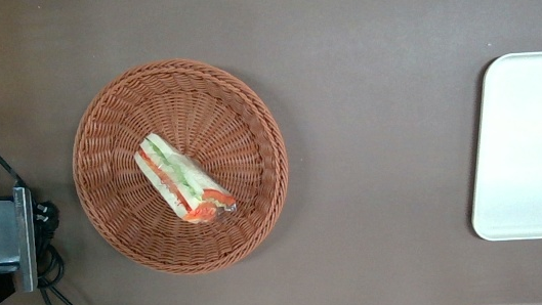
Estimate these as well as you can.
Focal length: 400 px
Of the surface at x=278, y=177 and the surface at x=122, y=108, the surface at x=122, y=108 is lower.
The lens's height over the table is 22.7 in.
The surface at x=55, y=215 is 0.7 in above the table.
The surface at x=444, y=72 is 0.0 in above the table.
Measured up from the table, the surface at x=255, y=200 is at 0.8 in.
